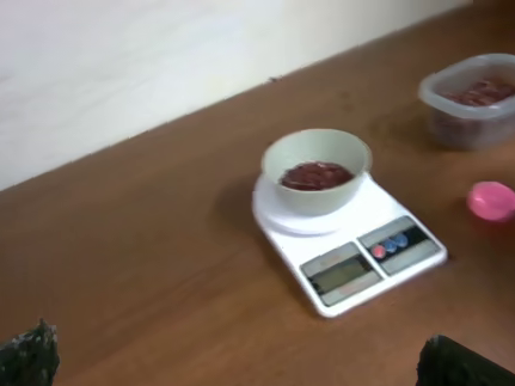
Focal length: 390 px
Which of the two, the bowl @ <324, 145> or the scale @ <356, 250>, is closer to the fingers of the gripper?
=> scale
